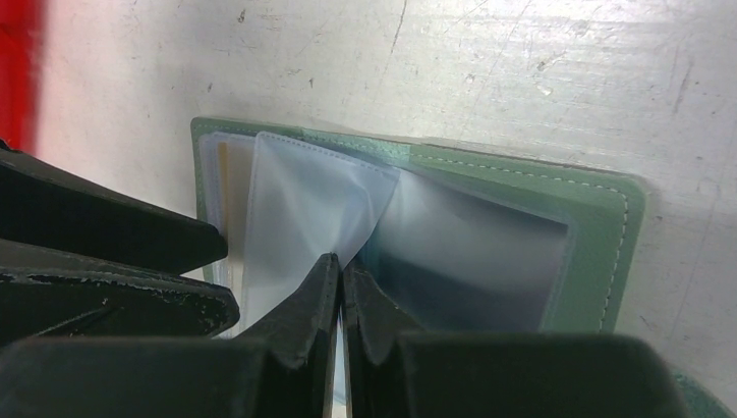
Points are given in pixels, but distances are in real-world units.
Prompt: Pixel (352, 176) and pixel (32, 168): distance?
Response: 107 mm.

Prompt: Pixel (429, 125) and pixel (735, 388): distance?
Response: 93 mm.

Prompt: Pixel (702, 125) and pixel (90, 172): distance?
Response: 291 mm.

Prompt: Which is farther out, pixel (32, 168) or pixel (90, 172)?
Response: Pixel (90, 172).

Prompt: Camera-to-pixel (702, 125) range?
Response: 91 mm.

